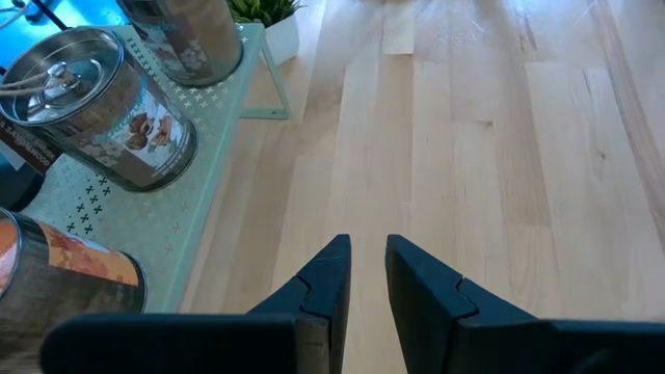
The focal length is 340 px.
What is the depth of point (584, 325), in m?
0.035
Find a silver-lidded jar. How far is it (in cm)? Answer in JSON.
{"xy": [102, 113], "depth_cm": 19.3}
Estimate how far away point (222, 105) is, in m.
0.290
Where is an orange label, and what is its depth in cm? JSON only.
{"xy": [77, 255], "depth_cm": 17.8}
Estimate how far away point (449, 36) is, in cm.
47.7
